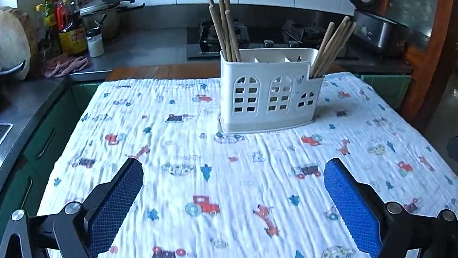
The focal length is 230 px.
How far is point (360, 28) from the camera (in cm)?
101.2
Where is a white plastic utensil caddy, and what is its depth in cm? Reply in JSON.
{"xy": [268, 92], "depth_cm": 38.4}
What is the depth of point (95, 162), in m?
0.321
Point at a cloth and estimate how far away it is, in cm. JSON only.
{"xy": [234, 239], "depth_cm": 24.1}
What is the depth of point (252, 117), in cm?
40.9
